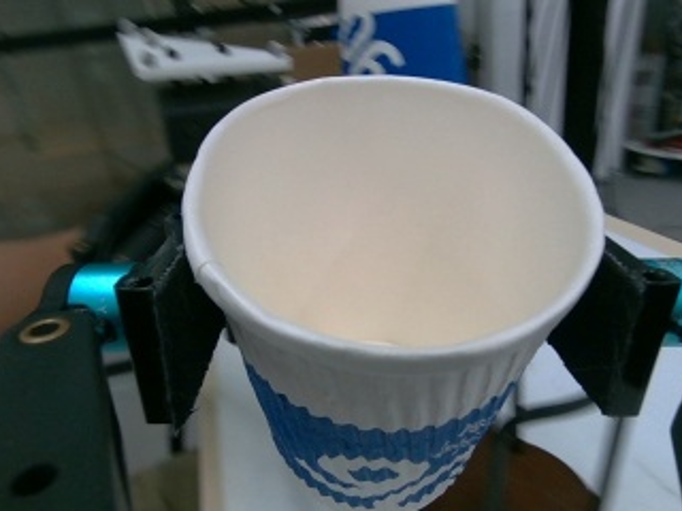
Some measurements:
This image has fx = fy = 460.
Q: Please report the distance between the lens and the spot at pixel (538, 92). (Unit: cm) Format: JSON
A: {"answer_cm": 158.7}
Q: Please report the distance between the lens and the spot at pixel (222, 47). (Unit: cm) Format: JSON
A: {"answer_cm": 21.5}
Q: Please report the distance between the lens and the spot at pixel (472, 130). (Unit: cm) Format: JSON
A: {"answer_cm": 10.2}
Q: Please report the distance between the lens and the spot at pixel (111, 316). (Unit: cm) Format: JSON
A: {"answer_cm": 7.9}
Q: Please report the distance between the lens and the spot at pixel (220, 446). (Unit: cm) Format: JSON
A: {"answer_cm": 35.1}
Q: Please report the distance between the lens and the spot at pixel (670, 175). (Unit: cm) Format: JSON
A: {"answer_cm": 271.7}
